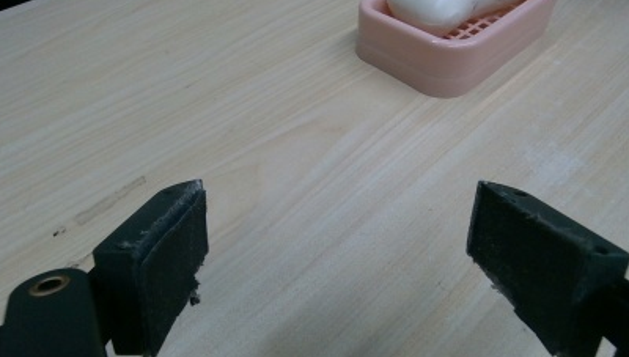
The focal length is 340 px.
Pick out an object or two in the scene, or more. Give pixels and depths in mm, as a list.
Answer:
- soap (447, 5): 193 mm
- dish (461, 60): 191 mm

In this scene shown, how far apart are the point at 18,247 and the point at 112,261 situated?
15.4cm

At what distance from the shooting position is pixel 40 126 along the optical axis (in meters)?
0.219

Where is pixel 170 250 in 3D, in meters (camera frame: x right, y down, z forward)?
(-0.031, 0.016, 0.073)

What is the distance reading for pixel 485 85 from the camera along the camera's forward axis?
21.3 centimetres

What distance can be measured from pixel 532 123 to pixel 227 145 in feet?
0.570

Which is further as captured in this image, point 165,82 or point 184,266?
point 165,82

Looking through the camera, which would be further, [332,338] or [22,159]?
[22,159]

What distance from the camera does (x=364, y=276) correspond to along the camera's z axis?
0.148 m

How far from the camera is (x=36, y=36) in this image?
0.943 ft

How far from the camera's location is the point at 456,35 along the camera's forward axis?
8.29 inches

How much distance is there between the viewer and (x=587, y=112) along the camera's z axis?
0.195 metres

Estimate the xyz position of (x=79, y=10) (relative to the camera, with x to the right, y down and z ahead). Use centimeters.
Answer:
(-22.0, -15.7, 31.2)

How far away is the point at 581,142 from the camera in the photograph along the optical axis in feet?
0.601

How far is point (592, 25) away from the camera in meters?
0.244

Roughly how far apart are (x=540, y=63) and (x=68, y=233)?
0.295 m

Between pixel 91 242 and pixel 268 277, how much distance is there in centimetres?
9.2

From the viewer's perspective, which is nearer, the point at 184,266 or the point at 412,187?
the point at 184,266
